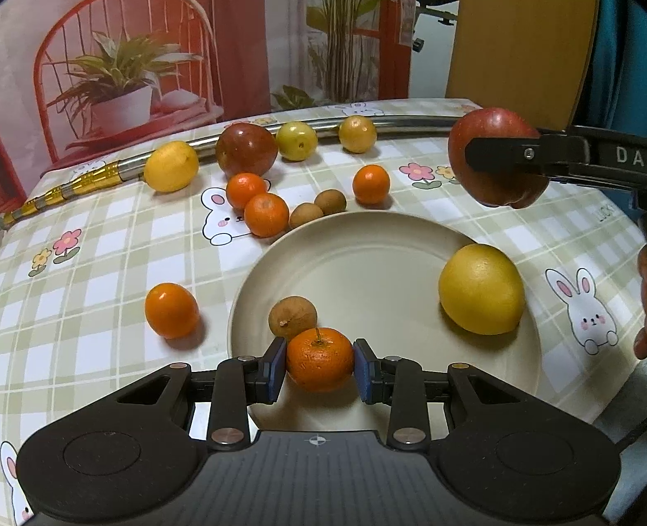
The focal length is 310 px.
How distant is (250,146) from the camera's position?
28.2cm

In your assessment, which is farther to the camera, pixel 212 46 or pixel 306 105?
pixel 306 105

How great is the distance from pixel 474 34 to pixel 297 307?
705 millimetres

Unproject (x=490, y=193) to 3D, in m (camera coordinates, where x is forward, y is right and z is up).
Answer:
(0.154, 0.095, 0.040)

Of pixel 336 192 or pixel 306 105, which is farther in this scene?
pixel 306 105

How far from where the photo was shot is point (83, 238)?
25.7cm

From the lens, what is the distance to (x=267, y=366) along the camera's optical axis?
0.11 m

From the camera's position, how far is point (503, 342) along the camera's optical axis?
0.18 metres

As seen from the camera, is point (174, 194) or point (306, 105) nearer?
point (174, 194)

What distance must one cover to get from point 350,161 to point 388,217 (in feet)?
0.46

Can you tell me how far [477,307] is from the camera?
162 mm

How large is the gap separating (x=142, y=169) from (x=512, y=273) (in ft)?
1.31

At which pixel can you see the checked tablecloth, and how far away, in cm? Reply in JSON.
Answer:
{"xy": [117, 256], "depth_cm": 24.0}

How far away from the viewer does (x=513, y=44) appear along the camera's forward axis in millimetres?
435

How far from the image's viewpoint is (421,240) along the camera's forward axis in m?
0.23

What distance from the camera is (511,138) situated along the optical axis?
12.3 cm

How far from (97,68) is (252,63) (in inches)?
13.46

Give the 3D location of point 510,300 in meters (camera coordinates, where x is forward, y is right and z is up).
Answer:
(0.155, 0.109, -0.021)
